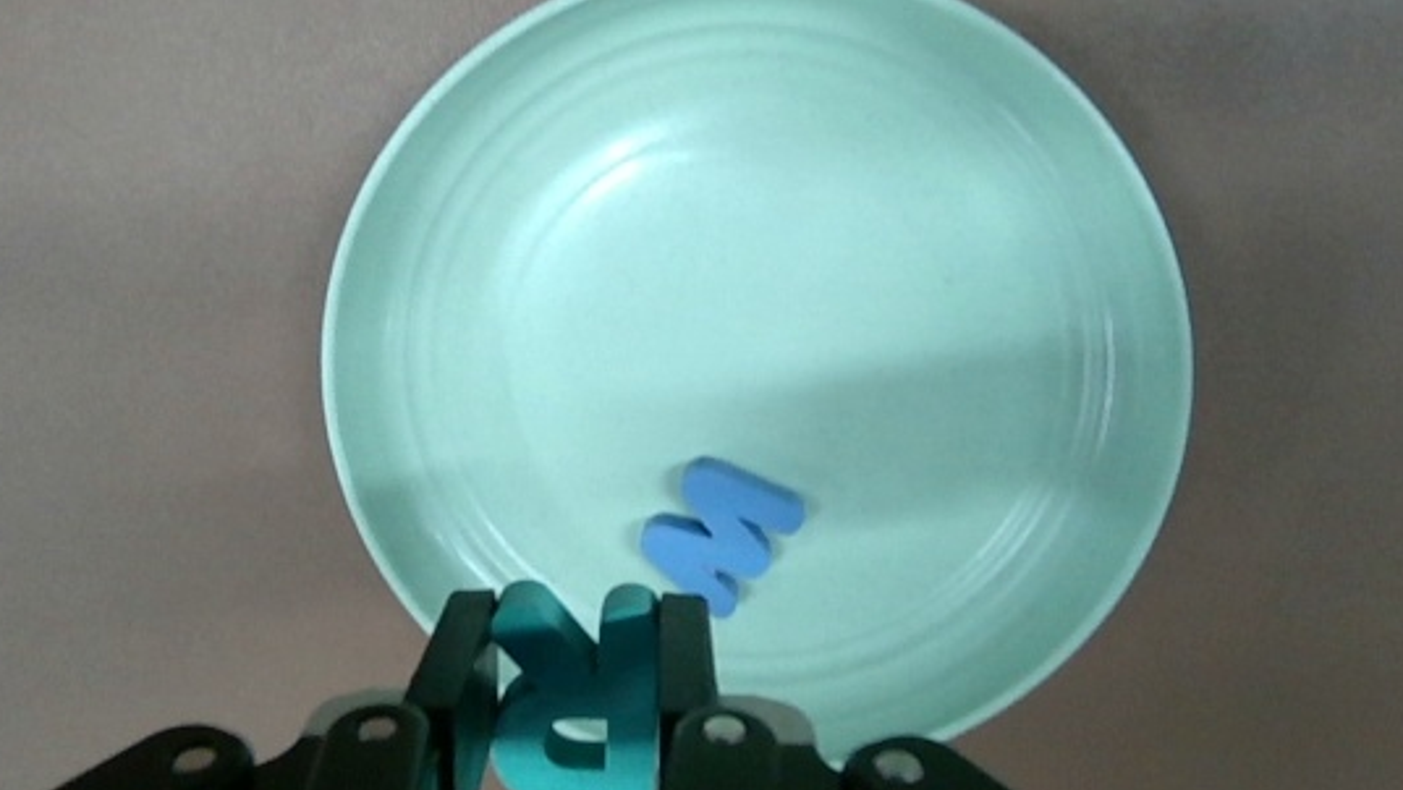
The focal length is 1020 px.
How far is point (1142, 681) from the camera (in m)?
0.27
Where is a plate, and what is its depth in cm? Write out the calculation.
Position in the image: (763, 210)
Endpoints: (356, 201), (1178, 466)
Size in the image = √((1178 − 356)² + (466 − 201)²) = 864 px
True size ≈ 19.6 cm
Distance from the camera = focal length × true size ÷ size in the image = 1020 × 19.6 ÷ 864 = 23.1 cm
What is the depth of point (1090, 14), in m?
0.23
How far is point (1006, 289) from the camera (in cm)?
24.0
